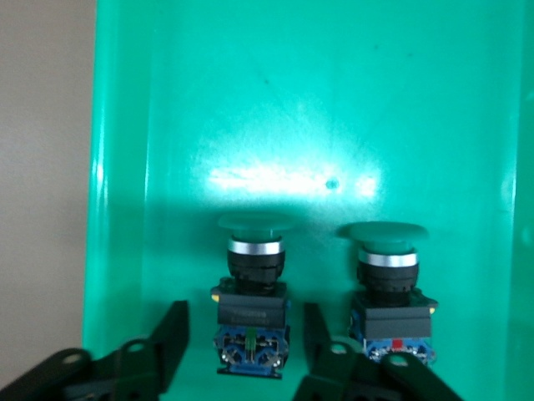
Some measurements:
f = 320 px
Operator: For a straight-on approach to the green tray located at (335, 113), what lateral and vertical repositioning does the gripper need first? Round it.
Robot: Right 5 centimetres, then up 11 centimetres
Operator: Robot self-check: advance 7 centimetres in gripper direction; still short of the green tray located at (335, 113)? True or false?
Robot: False
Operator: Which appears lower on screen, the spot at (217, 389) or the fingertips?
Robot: The spot at (217, 389)
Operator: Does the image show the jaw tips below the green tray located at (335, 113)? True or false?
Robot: True
